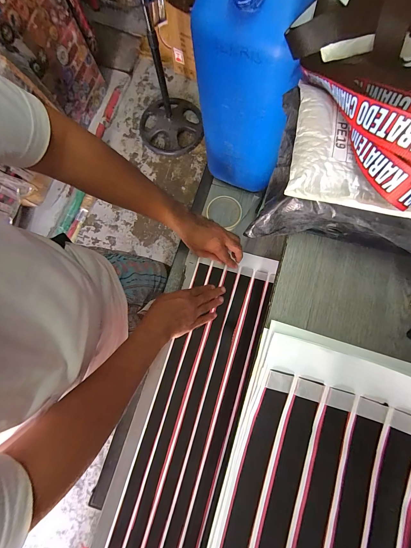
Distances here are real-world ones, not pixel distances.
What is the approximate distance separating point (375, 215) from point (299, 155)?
0.094 meters

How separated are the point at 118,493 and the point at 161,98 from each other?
1921 mm

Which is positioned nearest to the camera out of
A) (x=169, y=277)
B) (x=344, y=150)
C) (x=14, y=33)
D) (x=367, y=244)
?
(x=344, y=150)

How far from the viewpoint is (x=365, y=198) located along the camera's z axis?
220mm

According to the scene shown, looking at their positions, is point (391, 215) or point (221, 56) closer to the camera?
point (391, 215)

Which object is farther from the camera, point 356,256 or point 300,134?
point 356,256

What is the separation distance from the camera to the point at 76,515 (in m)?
1.278

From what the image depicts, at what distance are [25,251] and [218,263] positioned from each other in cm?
40.4

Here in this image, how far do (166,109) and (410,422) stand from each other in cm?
184.8

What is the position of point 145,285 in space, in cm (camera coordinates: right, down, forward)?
(-15.7, 2.7, 66.4)

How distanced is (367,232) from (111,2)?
248.3 cm

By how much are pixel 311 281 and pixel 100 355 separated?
0.379m

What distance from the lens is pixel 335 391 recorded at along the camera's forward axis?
26.8cm

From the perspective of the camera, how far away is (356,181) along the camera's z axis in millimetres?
215

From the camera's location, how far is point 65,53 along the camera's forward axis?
1.280 meters

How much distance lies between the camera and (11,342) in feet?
0.864

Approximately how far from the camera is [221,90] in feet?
1.235

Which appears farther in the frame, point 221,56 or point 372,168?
point 221,56

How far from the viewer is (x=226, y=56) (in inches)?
12.80

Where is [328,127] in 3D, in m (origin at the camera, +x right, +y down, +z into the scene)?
(0.117, -0.140, 0.226)

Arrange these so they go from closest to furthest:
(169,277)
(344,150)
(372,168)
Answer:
(372,168) → (344,150) → (169,277)

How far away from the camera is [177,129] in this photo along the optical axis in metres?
1.569

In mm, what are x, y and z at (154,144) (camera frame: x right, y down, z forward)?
(-332, -846, 1597)
